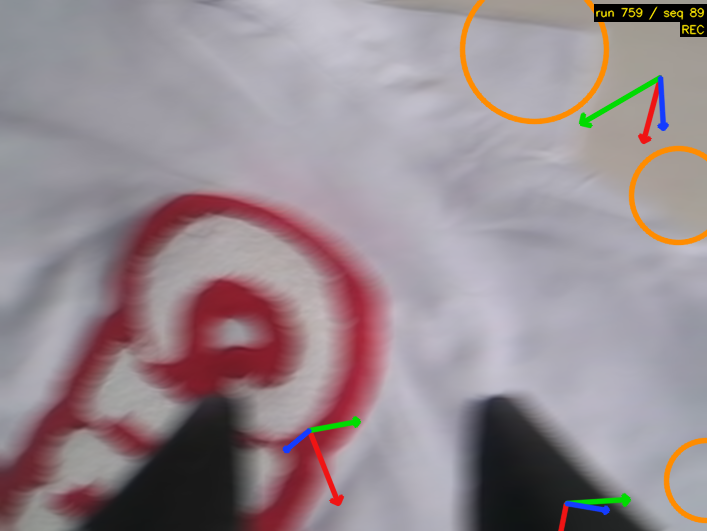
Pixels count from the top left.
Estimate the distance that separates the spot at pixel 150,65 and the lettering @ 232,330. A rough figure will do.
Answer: 91 millimeters
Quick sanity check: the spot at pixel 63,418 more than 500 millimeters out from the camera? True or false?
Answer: False
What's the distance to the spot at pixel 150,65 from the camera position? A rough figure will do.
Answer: 287 millimeters
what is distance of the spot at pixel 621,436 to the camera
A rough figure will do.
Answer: 260 millimeters
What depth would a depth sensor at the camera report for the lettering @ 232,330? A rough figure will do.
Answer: 275 millimeters
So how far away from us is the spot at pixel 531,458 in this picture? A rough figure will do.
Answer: 99 millimeters
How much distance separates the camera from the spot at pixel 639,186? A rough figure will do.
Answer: 262 millimeters
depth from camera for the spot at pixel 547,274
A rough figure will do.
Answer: 265 millimeters
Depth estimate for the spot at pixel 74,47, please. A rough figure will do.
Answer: 292 millimeters
